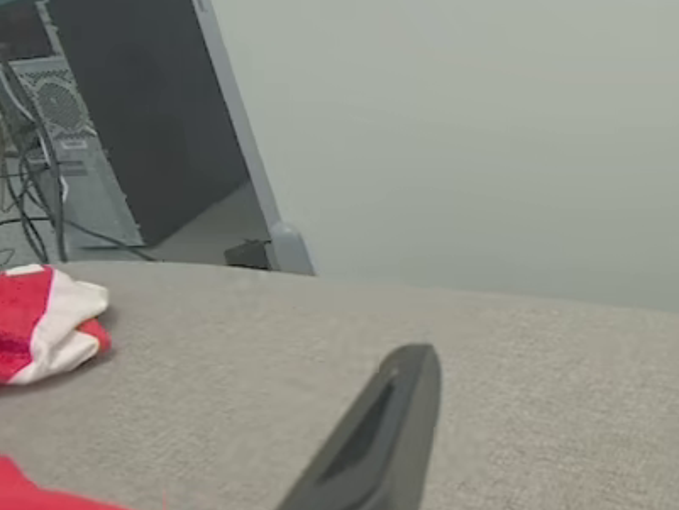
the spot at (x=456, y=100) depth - 0.748 metres
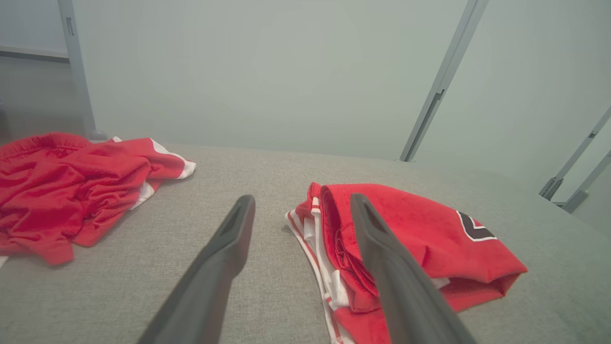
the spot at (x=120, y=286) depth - 0.174 metres
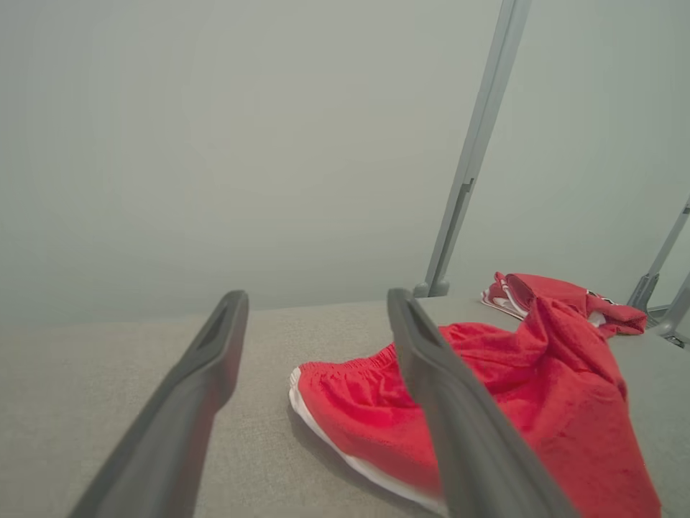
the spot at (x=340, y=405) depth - 0.254 metres
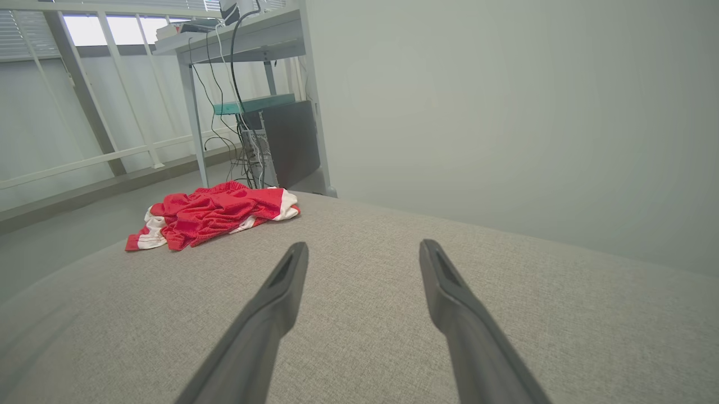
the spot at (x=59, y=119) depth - 1.468 metres
